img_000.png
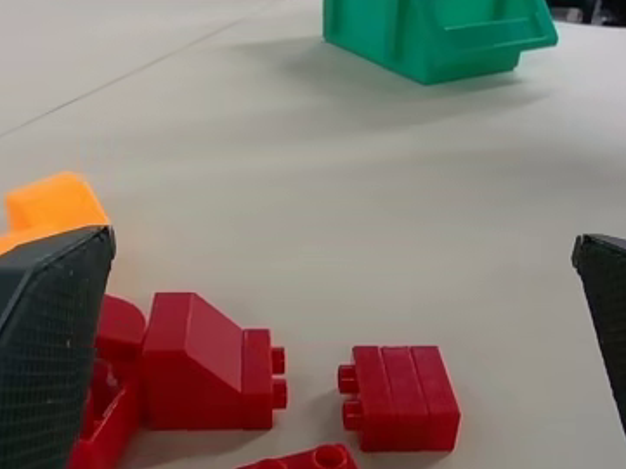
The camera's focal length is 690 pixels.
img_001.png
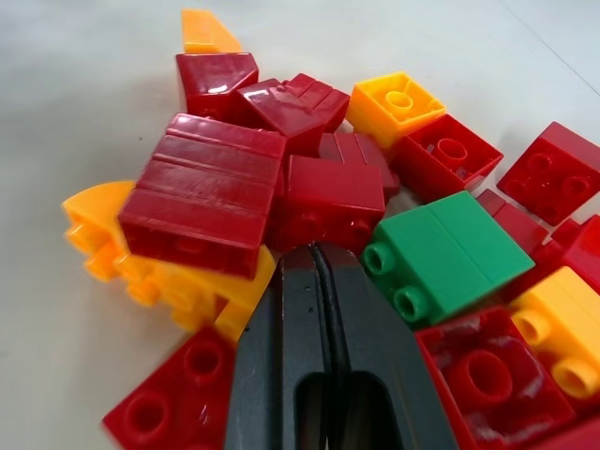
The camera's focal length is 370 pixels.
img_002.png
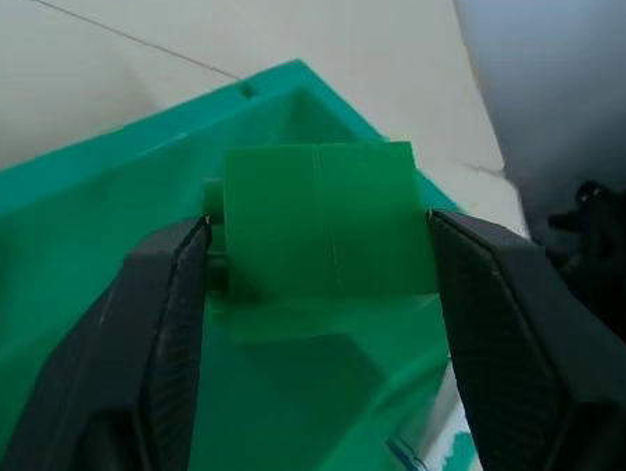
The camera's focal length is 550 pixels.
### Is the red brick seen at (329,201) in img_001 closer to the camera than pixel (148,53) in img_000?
Yes.

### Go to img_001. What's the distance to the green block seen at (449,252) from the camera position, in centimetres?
10.4 centimetres.

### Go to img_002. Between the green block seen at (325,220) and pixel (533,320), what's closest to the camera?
Pixel (533,320).

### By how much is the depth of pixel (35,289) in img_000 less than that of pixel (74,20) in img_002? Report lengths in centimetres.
20.2 centimetres.

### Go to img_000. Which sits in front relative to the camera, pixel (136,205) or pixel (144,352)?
Pixel (144,352).

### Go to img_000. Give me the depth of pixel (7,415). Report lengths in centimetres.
6.6 centimetres.

